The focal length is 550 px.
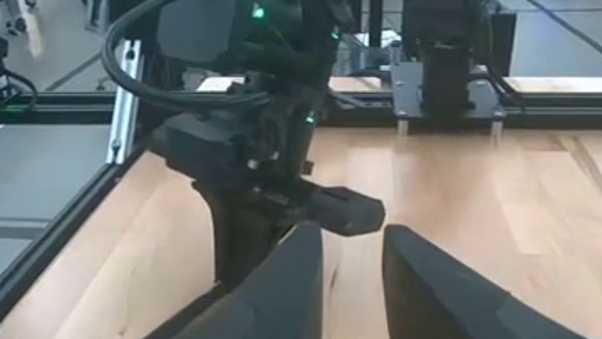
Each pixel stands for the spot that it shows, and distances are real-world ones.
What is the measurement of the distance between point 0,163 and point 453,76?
255.1 cm

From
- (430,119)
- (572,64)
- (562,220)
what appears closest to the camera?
(562,220)

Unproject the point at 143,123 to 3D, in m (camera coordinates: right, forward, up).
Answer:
(-0.191, 0.663, 0.056)

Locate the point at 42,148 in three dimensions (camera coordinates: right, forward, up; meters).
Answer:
(-1.290, 2.723, 0.106)

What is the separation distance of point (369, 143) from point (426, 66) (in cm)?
11.5

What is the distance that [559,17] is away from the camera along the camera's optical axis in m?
4.178

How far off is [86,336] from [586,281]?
1.171ft

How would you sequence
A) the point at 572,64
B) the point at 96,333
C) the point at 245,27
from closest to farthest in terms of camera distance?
1. the point at 245,27
2. the point at 96,333
3. the point at 572,64

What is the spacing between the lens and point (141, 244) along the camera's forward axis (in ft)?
1.523

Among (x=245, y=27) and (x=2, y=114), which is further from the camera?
(x=2, y=114)

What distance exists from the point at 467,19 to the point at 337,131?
194 millimetres

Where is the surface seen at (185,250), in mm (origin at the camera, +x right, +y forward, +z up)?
(-96, 454, -67)

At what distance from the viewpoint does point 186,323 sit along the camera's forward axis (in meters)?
0.375

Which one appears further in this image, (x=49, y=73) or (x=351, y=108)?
(x=49, y=73)

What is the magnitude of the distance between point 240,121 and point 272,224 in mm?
72

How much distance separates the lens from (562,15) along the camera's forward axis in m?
4.238

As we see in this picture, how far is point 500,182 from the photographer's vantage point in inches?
20.96

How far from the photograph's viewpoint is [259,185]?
33.5 cm

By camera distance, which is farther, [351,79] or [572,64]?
[572,64]

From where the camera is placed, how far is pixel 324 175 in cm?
56.3

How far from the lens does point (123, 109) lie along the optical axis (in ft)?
2.057

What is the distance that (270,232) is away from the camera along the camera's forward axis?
1.161 ft

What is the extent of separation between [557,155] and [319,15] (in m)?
0.370
